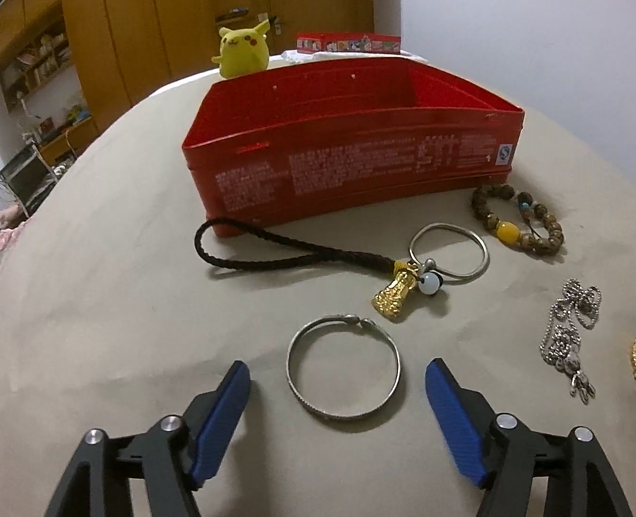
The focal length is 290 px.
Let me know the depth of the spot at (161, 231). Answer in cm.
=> Approx. 20 cm
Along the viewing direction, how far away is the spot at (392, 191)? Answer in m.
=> Approx. 0.19 m
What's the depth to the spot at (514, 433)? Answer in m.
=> Approx. 0.06 m
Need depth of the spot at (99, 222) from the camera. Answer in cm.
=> Approx. 23 cm
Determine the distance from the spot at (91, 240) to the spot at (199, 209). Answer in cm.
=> Approx. 12 cm
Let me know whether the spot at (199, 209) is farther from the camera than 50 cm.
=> Nope
